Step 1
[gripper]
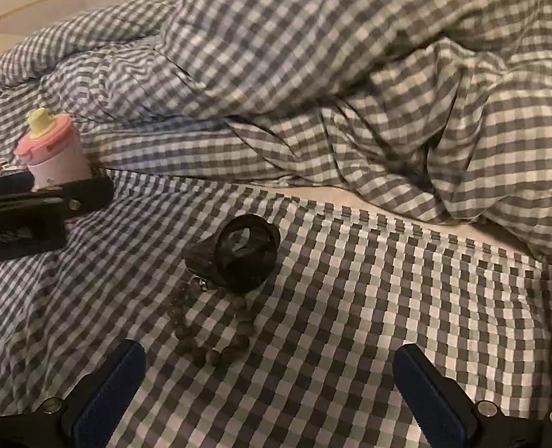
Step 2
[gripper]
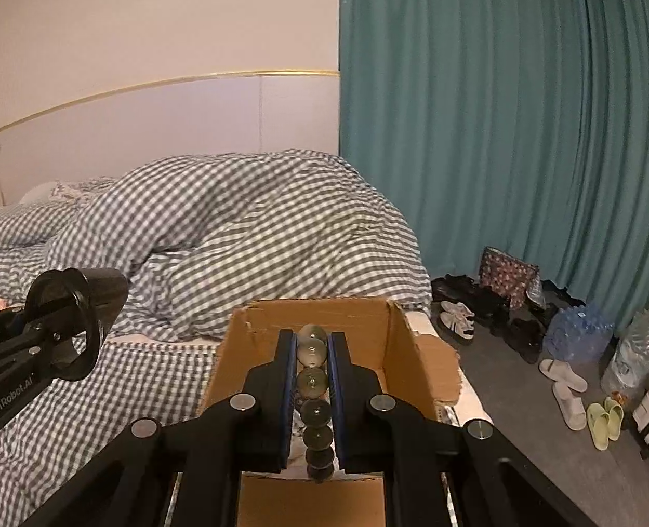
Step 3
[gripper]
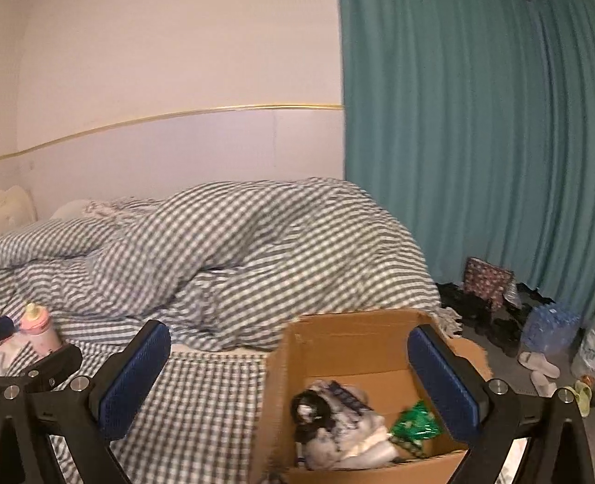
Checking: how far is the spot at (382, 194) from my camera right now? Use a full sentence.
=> The spot at (382, 194) lies at roughly 58.3 inches from the camera.
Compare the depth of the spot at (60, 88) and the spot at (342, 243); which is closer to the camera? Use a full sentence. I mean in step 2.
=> Comparing the spot at (60, 88) with the spot at (342, 243), the nearer to the camera is the spot at (342, 243).
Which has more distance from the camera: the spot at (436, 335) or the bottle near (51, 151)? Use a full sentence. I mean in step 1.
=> From the camera's viewpoint, the farther of the bottle near (51, 151) and the spot at (436, 335) is the bottle near (51, 151).
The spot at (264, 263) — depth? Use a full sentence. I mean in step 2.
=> The range from the camera to the spot at (264, 263) is 21.5 inches.
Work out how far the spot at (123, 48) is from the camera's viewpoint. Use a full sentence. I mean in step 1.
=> Looking through the camera, the spot at (123, 48) is about 14.4 inches away.
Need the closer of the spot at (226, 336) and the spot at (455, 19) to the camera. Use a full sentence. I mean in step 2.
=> When the spot at (226, 336) and the spot at (455, 19) are compared by distance to the camera, the closer is the spot at (226, 336).
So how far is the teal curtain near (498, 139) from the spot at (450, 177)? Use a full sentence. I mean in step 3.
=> The straight-line distance between the teal curtain near (498, 139) and the spot at (450, 177) is 18.2 inches.
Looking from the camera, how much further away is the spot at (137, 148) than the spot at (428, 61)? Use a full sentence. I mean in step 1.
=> From the viewpoint, the spot at (137, 148) is farther than the spot at (428, 61) by approximately 6.3 inches.
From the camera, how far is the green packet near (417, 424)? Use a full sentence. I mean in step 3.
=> The green packet near (417, 424) appears at a camera distance of 13.3 inches.
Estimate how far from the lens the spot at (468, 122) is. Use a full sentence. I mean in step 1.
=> The depth of the spot at (468, 122) is 7.7 inches.
